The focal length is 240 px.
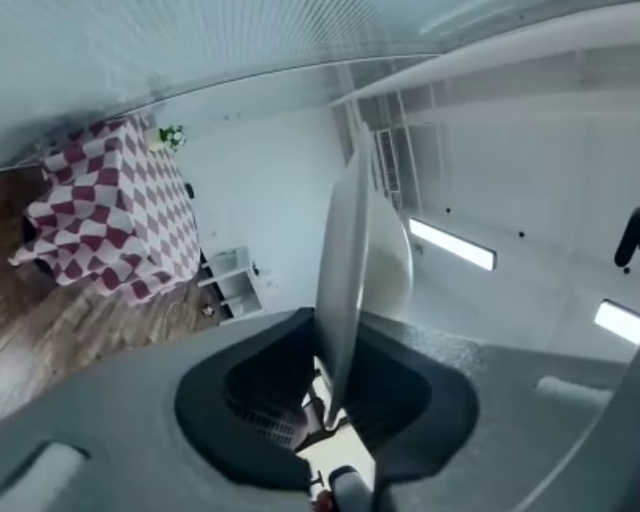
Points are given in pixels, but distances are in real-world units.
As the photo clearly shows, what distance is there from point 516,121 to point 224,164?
3443 millimetres

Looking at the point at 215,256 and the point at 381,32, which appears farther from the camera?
the point at 215,256

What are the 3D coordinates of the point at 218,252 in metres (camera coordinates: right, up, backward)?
(-1.538, 0.019, -3.540)

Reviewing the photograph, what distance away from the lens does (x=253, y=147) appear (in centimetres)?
297.8

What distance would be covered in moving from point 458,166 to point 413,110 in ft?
3.259

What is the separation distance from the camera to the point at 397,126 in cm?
295.7

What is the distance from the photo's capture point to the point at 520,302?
7.706 feet

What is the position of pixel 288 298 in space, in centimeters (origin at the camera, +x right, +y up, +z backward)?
(-55.9, -75.5, -433.4)

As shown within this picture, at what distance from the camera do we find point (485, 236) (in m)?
2.521

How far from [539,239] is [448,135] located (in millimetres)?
1528

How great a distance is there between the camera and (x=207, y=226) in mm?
3307

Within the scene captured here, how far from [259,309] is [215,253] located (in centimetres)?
115.4

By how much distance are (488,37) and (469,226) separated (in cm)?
230.8

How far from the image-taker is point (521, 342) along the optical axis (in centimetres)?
245.5

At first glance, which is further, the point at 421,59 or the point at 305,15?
the point at 421,59

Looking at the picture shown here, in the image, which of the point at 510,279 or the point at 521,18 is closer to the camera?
the point at 521,18

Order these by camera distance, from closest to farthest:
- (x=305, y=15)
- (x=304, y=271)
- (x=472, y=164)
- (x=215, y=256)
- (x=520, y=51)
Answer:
(x=305, y=15)
(x=520, y=51)
(x=472, y=164)
(x=215, y=256)
(x=304, y=271)

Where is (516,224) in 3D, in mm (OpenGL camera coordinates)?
(2043, 217, -2067)

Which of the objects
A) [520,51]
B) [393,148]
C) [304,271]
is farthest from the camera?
[304,271]

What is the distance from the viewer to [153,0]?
0.213m

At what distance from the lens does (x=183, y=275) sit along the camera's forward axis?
39.82 inches

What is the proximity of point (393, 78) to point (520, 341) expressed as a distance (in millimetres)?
3308

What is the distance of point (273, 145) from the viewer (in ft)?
10.053
